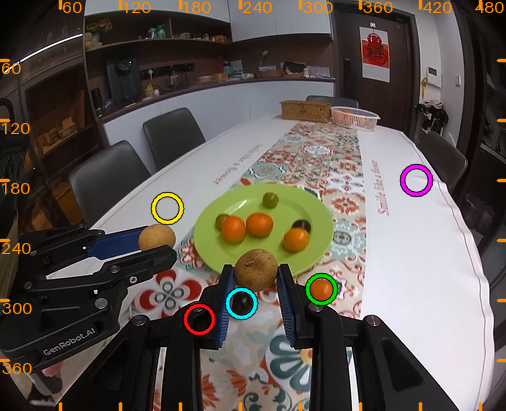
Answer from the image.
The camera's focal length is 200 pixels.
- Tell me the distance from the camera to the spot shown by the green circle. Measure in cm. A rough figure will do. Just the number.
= 20
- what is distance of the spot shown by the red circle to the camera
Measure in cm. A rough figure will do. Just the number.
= 7
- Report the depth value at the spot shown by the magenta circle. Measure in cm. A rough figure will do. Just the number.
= 41
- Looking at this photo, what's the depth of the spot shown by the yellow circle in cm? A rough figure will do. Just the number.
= 40
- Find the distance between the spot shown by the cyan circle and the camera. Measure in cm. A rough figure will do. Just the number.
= 20
